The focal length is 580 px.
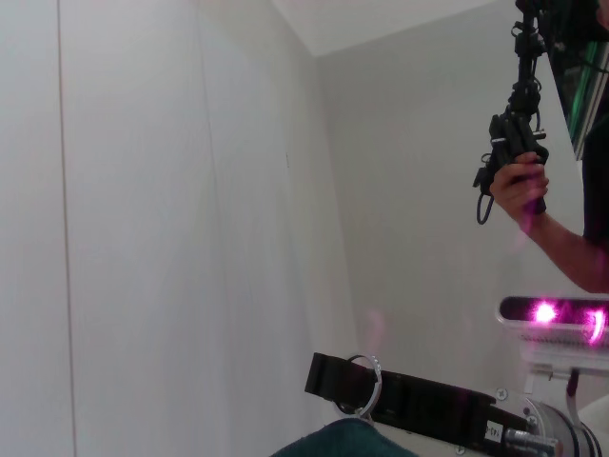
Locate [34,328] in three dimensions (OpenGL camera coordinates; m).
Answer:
(-0.255, -0.095, -0.569)

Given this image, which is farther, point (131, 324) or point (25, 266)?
point (131, 324)

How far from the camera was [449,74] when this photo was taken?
1.73 metres

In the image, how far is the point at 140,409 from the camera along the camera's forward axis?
0.69m

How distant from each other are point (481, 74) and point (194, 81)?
1.01 m

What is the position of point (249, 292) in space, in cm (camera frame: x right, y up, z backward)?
(-8.5, -10.9, -102.7)

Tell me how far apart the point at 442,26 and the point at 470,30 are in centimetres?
8.4

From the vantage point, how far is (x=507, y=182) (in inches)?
35.36

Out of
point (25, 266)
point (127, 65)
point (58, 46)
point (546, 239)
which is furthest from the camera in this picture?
point (546, 239)

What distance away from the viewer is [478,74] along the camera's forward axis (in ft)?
5.58

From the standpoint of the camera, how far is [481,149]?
165.1cm

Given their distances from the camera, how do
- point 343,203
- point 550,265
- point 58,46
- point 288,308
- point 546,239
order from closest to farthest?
point 58,46, point 546,239, point 288,308, point 550,265, point 343,203

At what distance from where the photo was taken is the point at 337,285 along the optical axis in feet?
5.07

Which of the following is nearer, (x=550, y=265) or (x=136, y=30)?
(x=136, y=30)

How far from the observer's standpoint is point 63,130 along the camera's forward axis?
67.0 cm

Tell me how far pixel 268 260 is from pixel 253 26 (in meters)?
0.58

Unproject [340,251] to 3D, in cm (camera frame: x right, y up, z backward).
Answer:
(12.0, -5.8, -164.0)

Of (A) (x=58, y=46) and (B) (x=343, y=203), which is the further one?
(B) (x=343, y=203)

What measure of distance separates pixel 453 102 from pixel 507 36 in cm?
24.3

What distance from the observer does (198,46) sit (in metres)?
1.05

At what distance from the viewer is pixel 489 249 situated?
62.46 inches

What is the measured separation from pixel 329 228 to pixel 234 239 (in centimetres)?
61.3

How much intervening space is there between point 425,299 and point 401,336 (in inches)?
4.87
